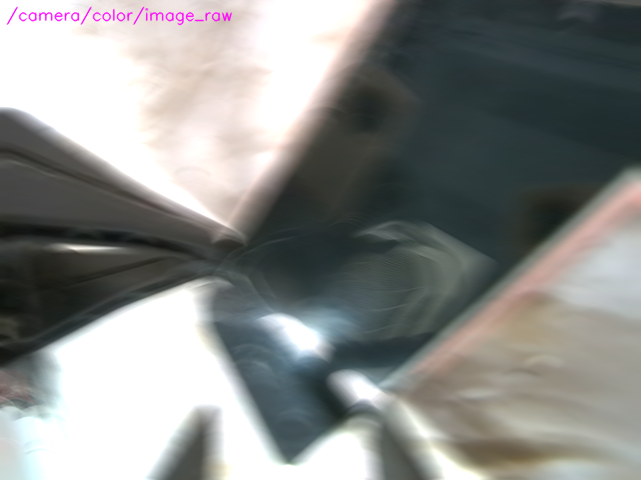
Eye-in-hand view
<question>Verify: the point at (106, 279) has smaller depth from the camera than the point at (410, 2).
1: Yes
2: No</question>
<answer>2</answer>
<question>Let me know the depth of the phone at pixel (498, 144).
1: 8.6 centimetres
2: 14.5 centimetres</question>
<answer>1</answer>
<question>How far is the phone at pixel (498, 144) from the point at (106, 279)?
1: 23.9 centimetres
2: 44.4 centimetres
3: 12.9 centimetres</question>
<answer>3</answer>
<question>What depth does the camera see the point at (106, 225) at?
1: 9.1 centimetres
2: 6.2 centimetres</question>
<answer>1</answer>
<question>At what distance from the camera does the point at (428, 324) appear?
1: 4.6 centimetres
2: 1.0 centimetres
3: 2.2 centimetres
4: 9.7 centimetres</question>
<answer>4</answer>
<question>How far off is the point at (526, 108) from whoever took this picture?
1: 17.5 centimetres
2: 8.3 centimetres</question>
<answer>2</answer>
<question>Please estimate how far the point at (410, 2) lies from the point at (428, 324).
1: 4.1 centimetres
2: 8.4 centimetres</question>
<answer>2</answer>
